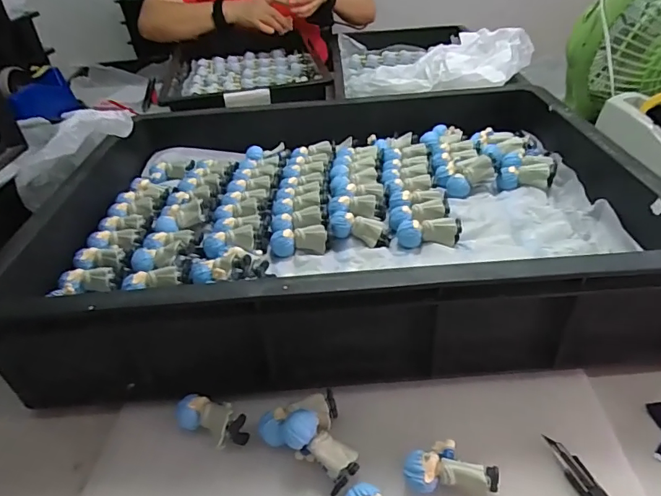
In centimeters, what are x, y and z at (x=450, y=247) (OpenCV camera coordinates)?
(11.9, -0.1, 44.7)

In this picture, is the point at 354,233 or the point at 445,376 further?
the point at 354,233

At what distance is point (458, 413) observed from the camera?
37.4 cm

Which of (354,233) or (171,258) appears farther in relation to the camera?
(354,233)

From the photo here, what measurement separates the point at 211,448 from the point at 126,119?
0.356m

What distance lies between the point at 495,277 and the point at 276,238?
0.721 ft

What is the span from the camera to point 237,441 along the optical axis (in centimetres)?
36.3

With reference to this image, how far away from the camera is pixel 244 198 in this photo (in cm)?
52.4

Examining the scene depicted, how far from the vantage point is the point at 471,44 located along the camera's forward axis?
0.688m

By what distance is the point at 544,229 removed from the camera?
467mm

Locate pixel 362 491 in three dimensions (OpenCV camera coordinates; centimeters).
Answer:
(2.2, 16.3, 30.4)

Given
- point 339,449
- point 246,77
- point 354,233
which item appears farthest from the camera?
point 246,77

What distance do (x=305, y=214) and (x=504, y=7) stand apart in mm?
898

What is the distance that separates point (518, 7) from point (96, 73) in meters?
1.365

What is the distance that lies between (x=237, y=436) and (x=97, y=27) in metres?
1.587

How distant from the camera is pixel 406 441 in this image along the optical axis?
36.0 centimetres

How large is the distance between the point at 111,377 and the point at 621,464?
41.9 cm

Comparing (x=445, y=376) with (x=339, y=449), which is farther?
(x=445, y=376)

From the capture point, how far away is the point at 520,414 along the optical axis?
363mm

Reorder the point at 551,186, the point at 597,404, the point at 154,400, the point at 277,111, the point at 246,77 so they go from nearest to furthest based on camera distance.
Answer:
the point at 597,404 → the point at 154,400 → the point at 551,186 → the point at 277,111 → the point at 246,77

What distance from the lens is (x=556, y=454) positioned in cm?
33.4

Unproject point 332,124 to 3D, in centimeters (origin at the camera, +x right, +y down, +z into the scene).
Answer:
(0.3, -17.5, 64.2)

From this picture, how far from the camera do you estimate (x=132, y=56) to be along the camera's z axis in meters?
2.018
